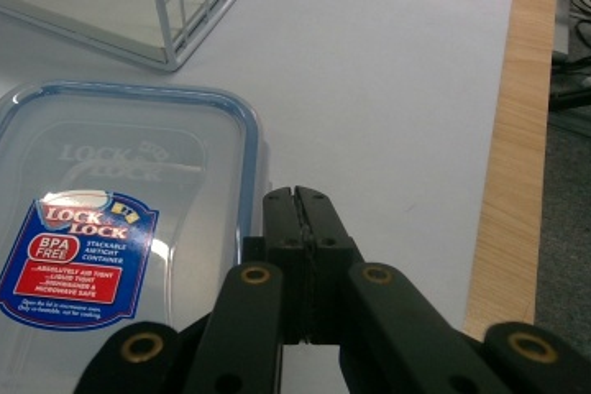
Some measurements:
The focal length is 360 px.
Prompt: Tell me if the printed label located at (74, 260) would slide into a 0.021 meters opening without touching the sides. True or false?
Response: False.

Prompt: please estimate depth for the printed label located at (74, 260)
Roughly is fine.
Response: The camera is 14 centimeters from the printed label located at (74, 260).

